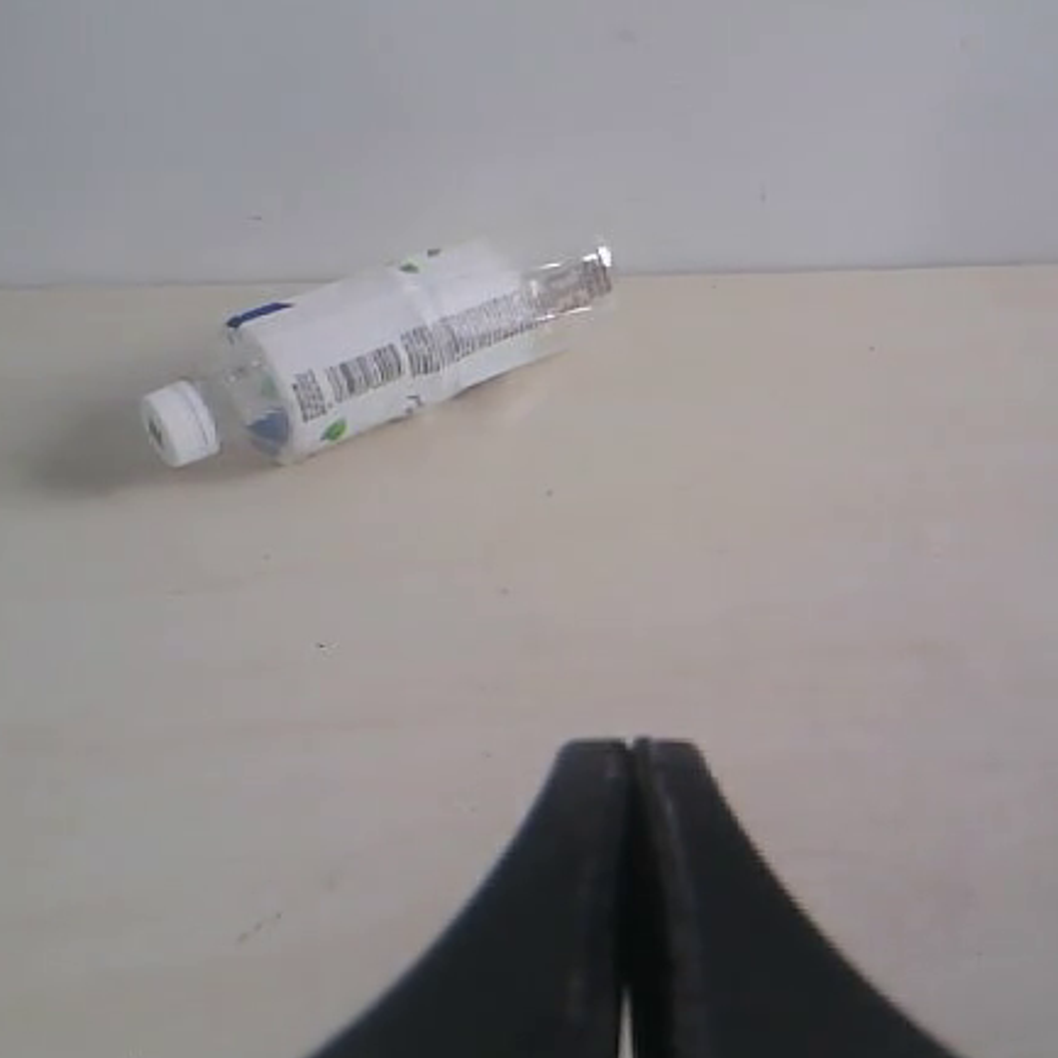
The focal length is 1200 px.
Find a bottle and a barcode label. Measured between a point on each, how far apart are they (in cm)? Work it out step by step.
Bottle: at (316, 367), depth ≈ 46.7 cm
Barcode label: at (375, 367), depth ≈ 48.0 cm
Offset across the image ≈ 2.0 cm
Depth offset = 48.0 - 46.7 = 1.3 cm
Straight-line distance = √(offset across the image² + depth offset²) = √(2.0² + 1.3²) = 2.4 cm
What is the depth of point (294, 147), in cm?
56.2
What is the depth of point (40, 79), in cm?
51.8
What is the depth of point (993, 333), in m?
0.628
